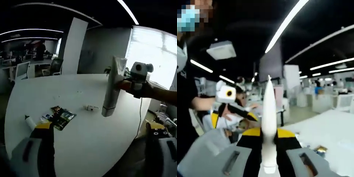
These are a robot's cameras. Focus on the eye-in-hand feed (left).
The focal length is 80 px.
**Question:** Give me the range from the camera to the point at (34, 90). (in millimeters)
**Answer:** Roughly 614 mm

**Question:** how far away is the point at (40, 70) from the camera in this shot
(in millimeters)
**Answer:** Roughly 3449 mm

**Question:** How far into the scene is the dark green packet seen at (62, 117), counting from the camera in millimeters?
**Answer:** Roughly 420 mm

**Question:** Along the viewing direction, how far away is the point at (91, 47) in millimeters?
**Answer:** Roughly 3341 mm

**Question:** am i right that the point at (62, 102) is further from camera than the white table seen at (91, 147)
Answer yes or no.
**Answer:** Yes

